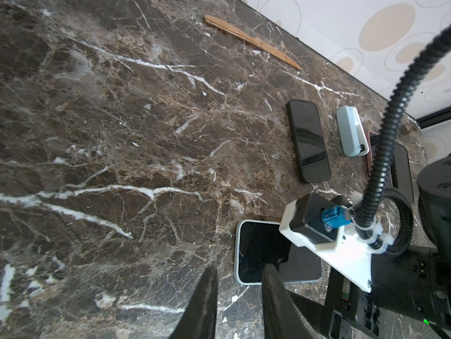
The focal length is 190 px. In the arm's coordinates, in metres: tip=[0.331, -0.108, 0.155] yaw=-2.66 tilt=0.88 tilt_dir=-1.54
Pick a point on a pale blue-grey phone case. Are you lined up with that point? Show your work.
Pale blue-grey phone case: pixel (236, 255)
Where the gripper would land if it went straight down: (177, 253)
Error right in the image ≈ 0.073 m
Error up in the image ≈ -0.004 m
Image right, in the arm's axes = (cos(yaw), sin(yaw)) = (cos(-2.66), sin(-2.66)) = (-0.886, -0.463)
Image up, in the arm's axes = (-sin(yaw), cos(yaw)) = (0.463, -0.886)
Move = error right × image right + error up × image up = 0.073 × (-0.886, -0.463) + (-0.004) × (0.463, -0.886) = (-0.067, -0.030) m
New position = tip + move = (0.331, -0.108) + (-0.067, -0.030) = (0.264, -0.138) m
Distance to move = √((-0.067)² + (-0.030)²) = 0.073 m
Lined up (within 0.02 m)? 0.073 ≥ 0.02, so no
